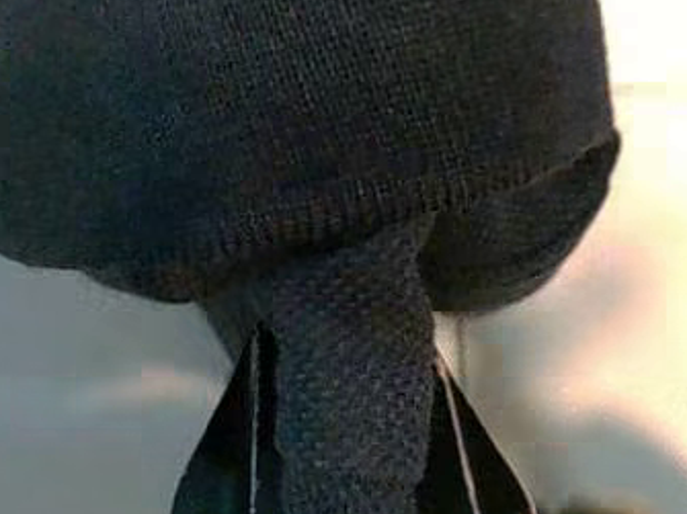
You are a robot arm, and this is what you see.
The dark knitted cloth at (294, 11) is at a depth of 72 mm.
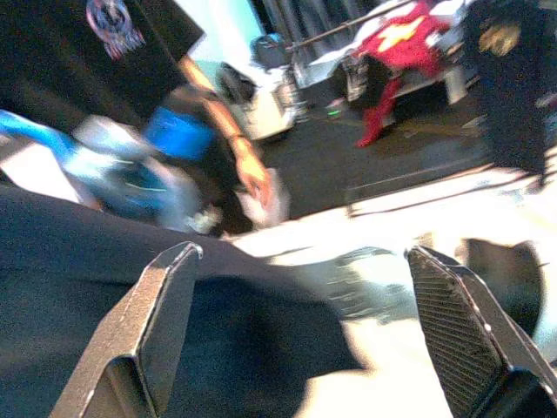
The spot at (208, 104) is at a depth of 887 mm.
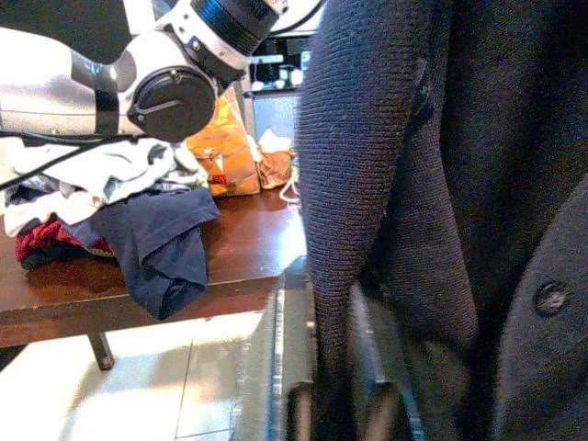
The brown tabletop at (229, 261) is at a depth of 646 mm.
